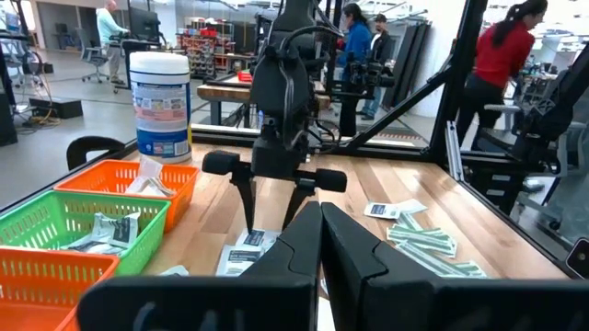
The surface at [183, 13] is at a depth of 421.5 centimeters.
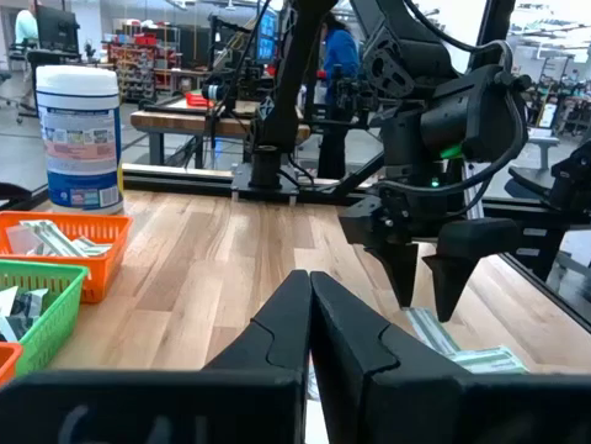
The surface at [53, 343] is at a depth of 30.8 centimeters.
